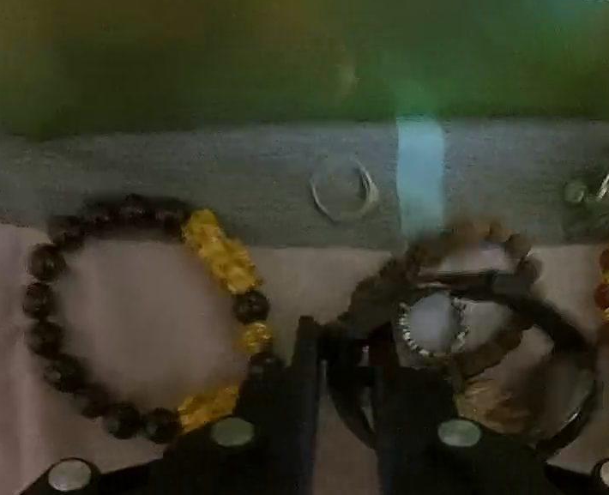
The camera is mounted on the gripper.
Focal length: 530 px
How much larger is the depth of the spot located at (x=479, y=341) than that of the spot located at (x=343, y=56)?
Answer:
Approx. 2.1 cm
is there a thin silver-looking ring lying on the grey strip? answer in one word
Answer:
yes
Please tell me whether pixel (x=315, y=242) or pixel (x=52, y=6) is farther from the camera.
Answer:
Pixel (x=315, y=242)
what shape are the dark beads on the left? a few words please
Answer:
round, like little balls
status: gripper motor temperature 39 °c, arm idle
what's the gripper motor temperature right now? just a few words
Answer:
39 °c
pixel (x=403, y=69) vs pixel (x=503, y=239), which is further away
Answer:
Pixel (x=503, y=239)
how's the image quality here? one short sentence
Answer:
the picture is dim and quite blurry.
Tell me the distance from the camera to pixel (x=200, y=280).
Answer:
Approx. 13.8 cm
